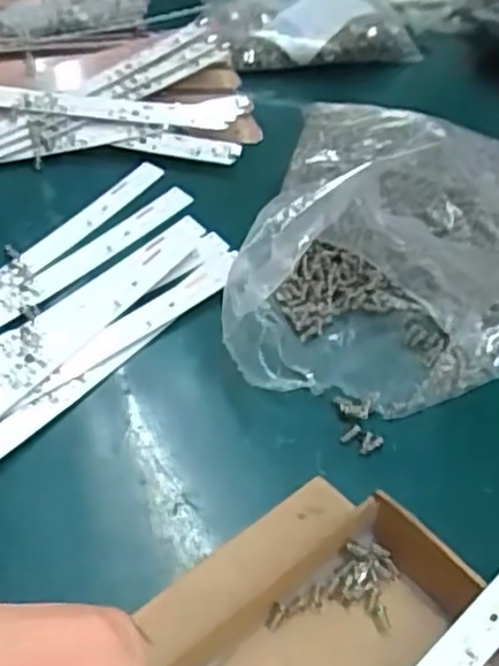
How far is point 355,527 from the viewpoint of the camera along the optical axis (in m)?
0.327

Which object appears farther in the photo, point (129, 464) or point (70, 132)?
point (70, 132)

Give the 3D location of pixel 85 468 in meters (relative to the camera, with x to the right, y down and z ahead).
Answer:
(-0.083, 0.068, 0.362)

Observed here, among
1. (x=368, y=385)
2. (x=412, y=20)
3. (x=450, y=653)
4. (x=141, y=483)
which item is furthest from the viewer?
(x=412, y=20)

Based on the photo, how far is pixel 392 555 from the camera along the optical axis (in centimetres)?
33.0

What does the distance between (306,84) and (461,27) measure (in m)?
0.191

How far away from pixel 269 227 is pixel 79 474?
6.55 inches

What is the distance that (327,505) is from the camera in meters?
0.359

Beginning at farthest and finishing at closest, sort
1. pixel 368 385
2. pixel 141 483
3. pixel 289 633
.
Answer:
pixel 368 385 > pixel 141 483 > pixel 289 633

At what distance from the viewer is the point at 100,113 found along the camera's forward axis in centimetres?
55.8

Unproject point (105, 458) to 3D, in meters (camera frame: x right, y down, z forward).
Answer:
(-0.074, 0.064, 0.368)

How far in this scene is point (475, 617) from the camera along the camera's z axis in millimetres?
289

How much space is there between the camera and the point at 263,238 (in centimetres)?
40.6

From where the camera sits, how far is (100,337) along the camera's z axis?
416mm

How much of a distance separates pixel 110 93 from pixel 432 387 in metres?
0.328

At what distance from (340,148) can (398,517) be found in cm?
26.9

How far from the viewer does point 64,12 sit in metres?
0.656

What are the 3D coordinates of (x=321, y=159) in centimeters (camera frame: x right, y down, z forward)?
(4.5, -11.0, 49.4)

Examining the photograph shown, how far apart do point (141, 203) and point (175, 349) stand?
0.143m

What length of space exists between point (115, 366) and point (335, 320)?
13.5cm

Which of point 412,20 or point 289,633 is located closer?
point 289,633

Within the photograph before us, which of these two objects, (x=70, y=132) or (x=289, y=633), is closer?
(x=289, y=633)

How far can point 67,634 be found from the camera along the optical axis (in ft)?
0.528
